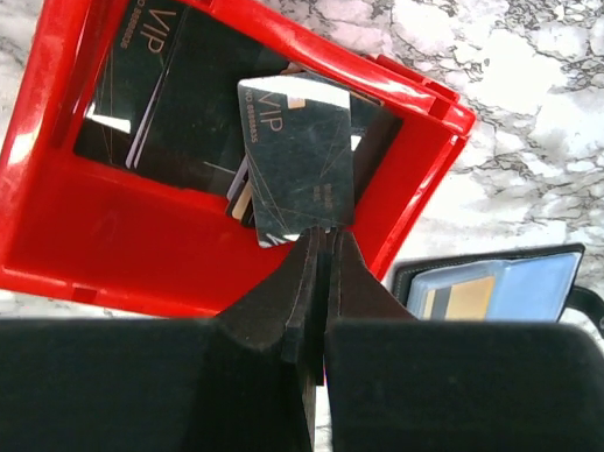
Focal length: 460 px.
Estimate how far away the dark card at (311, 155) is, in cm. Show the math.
Physical size ≈ 5.2 cm
Opposite edges: (249, 163), (351, 151)
Size in pixels = sqrt((351 - 249)^2 + (163 - 151)^2) = 103 px
Depth = focal length * physical size / size in pixels = 460 * 5.2 / 103 = 23.2 cm
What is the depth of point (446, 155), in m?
0.216
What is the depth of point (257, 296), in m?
0.090
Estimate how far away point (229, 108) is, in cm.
21.7
